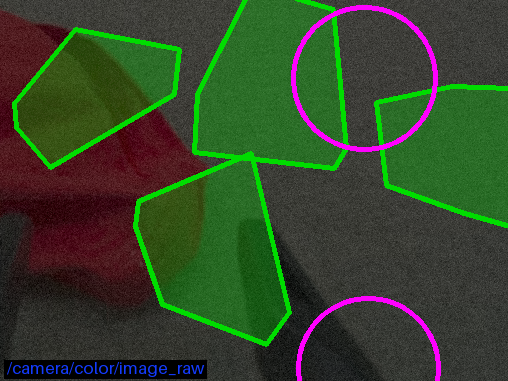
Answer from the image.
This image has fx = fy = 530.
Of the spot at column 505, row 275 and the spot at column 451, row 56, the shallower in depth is the spot at column 505, row 275.
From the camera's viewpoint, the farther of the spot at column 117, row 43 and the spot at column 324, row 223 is the spot at column 117, row 43.
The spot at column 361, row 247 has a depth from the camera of 15.7 centimetres.
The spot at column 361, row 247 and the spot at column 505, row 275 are 3.8 centimetres apart.
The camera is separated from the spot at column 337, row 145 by 18.3 centimetres.
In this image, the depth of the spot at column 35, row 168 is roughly 12.8 centimetres.
